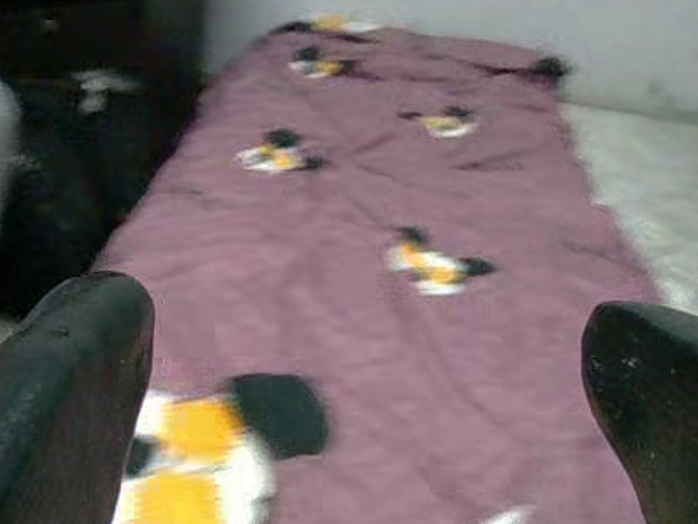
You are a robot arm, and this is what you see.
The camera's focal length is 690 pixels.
Prompt: What's the depth to the point at <386, 429>? Roughly is fine.
Response: 54 centimeters.

Prompt: quick check: the point at <103, 333> or the point at <151, 481> closer to cam?
Response: The point at <103, 333>.

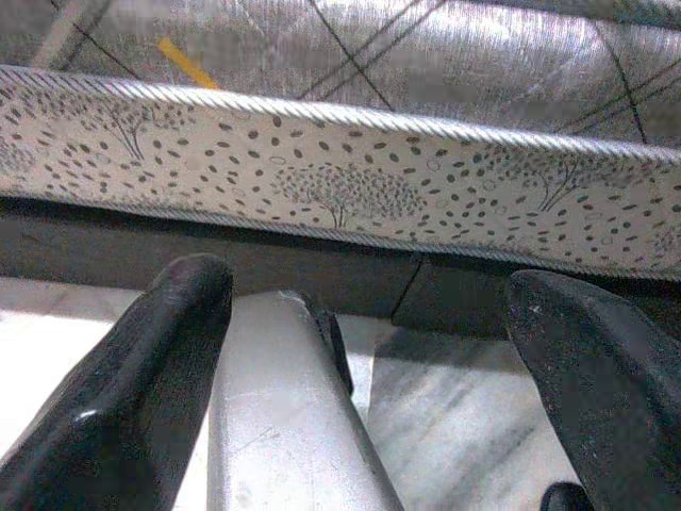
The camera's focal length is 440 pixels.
Prompt: What's the depth to the point at <363, 361>? Roughly is fine.
Response: 55 centimeters.

Prompt: quick check: the point at <206, 204> or the point at <399, 287> closer to cam?
Response: The point at <206, 204>.

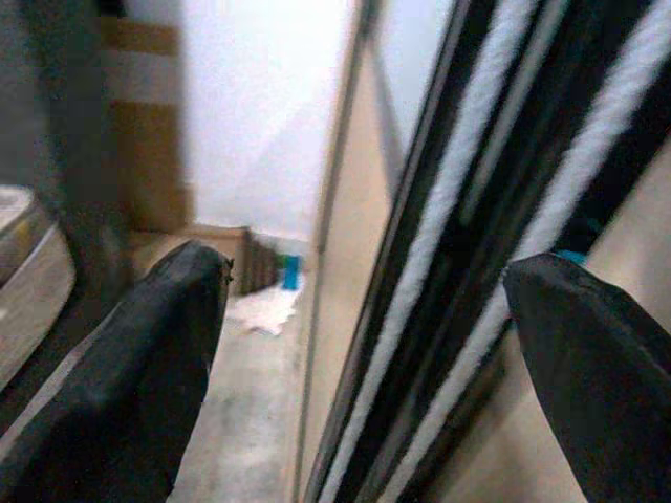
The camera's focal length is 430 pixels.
Prompt: What's the depth to the point at <618, 402>? Roughly is fine.
Response: 7 centimeters.

Prompt: quick check: the point at <644, 461> or the point at <240, 305> closer to cam?
Response: The point at <644, 461>.

